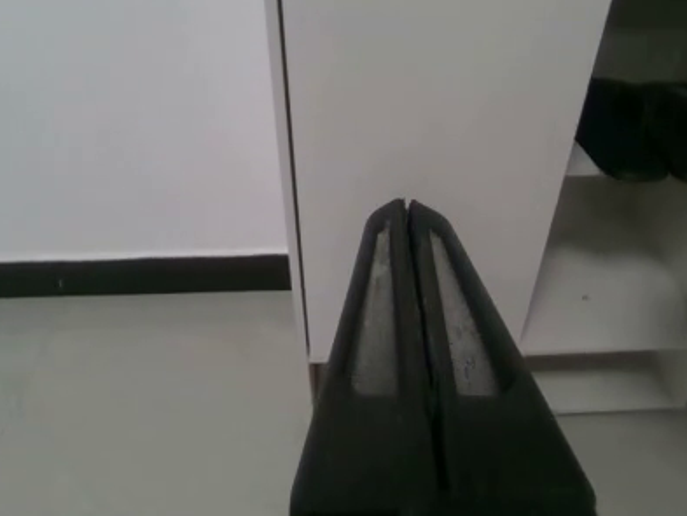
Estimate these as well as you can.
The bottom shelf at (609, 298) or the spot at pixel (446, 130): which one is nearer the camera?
The spot at pixel (446, 130)
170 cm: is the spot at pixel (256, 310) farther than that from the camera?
No
